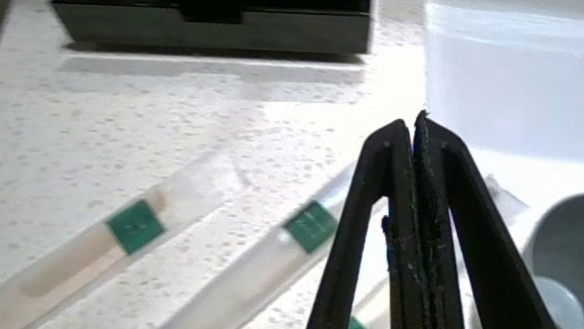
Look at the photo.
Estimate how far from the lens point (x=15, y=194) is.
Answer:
roughly 17.6 in
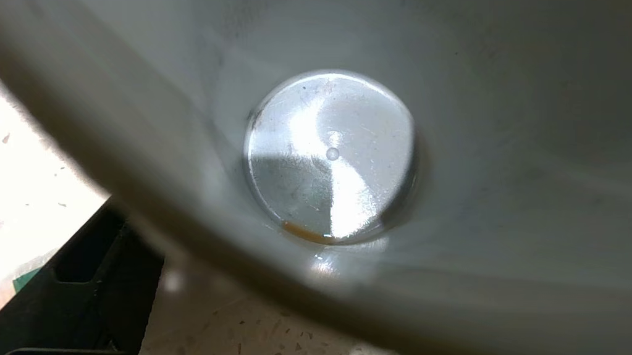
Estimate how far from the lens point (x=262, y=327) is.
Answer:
roughly 4.6 in
